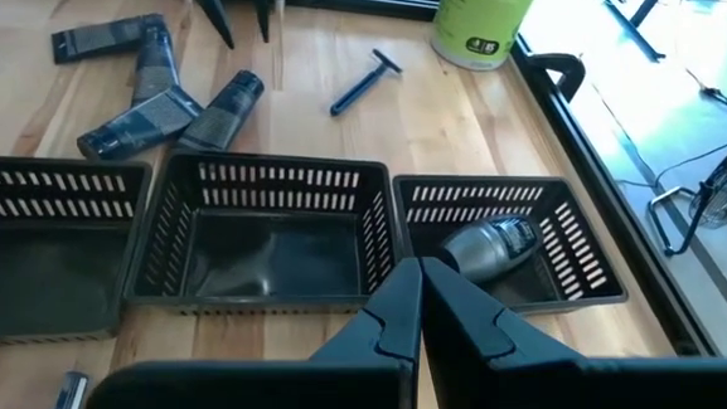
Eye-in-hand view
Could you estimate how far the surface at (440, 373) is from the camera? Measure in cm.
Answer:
8.1 centimetres
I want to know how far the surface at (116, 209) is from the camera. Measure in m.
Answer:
0.290 metres
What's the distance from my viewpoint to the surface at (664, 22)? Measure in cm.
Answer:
291.0 centimetres
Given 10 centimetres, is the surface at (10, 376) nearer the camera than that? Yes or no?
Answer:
no
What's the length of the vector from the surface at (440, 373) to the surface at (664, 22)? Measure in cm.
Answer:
387.3 centimetres
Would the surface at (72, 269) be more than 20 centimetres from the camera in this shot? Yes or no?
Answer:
yes
